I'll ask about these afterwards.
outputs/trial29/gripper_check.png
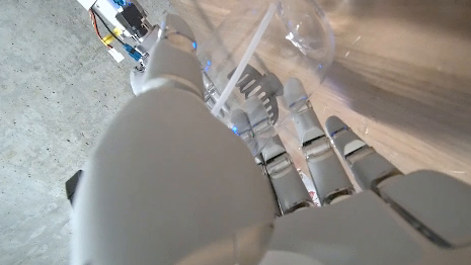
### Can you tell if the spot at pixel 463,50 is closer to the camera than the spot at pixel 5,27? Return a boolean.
true

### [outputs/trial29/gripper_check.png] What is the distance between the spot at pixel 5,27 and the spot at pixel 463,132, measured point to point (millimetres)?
1001 mm

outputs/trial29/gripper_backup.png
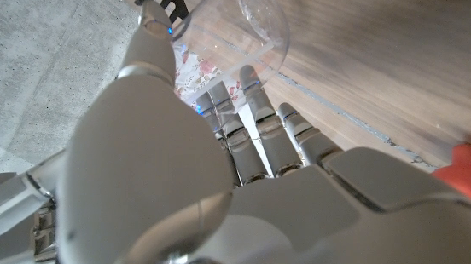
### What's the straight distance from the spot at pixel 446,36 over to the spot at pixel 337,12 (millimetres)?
43 mm

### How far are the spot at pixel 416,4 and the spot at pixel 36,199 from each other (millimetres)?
189 mm

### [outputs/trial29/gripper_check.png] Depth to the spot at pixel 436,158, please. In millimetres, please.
136 mm

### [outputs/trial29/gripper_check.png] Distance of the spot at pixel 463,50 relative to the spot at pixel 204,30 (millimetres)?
590 mm

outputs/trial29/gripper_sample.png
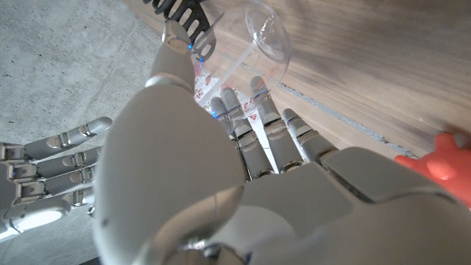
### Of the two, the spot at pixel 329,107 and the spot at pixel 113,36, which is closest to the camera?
the spot at pixel 329,107

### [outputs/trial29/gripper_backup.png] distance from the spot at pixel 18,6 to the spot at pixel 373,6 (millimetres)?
844 mm

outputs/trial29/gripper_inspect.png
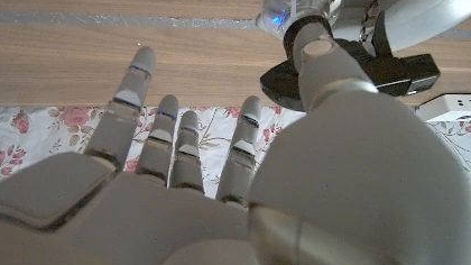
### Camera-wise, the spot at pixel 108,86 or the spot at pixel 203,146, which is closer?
the spot at pixel 108,86

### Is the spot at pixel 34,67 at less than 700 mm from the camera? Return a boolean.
true

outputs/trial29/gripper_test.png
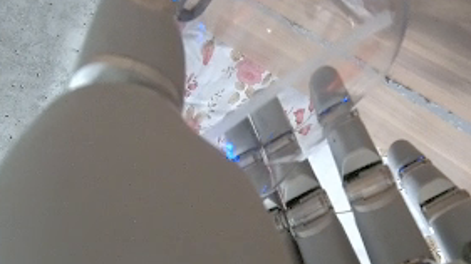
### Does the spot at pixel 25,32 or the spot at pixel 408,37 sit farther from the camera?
the spot at pixel 25,32

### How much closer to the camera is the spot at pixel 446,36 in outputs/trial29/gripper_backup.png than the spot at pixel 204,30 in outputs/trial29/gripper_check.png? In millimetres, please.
531 mm

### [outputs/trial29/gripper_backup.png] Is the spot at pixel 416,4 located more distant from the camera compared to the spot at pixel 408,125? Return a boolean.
false

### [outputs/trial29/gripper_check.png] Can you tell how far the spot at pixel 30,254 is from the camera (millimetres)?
1033 mm

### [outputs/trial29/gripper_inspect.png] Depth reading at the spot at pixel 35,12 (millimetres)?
292 mm

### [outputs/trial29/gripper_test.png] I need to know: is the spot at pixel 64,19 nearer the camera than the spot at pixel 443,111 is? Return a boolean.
false

